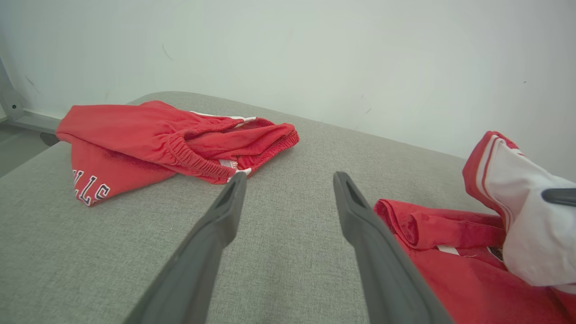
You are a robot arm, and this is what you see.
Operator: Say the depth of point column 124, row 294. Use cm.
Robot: 14.6 centimetres
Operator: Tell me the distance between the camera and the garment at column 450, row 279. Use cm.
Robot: 19.1 centimetres
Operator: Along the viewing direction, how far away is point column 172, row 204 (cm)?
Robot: 20.6 centimetres
